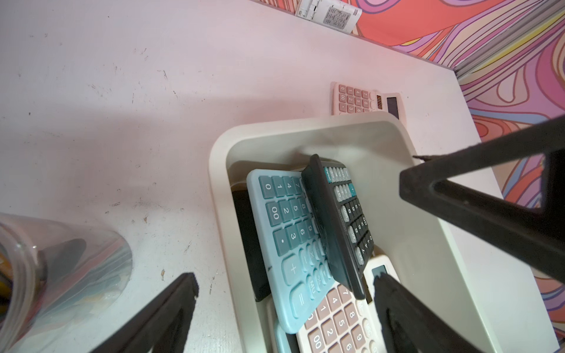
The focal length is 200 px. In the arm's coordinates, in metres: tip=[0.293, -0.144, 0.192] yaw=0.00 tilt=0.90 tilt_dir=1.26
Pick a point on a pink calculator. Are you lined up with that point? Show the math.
Pink calculator: at (364, 99)
Going straight down, the gripper lands at: (233, 266)
Gap right in the image ≈ 0.235 m
Gap up in the image ≈ 0.288 m
Image right, in the arm's axes = (cos(yaw), sin(yaw)) = (cos(0.00), sin(0.00)) = (1.000, 0.000)
Image up, in the arm's axes = (-sin(yaw), cos(yaw)) = (0.000, 1.000)
Move = gap right * image right + gap up * image up = 0.235 * (1.000, 0.000) + 0.288 * (0.000, 1.000) = (0.235, 0.288) m
Goal = tip + move = (0.293, -0.144) + (0.235, 0.288) = (0.528, 0.144) m
Distance to move = sqrt(0.235^2 + 0.288^2) = 0.372 m
Lined up (within 0.02 m)? 0.372 >= 0.02, so no
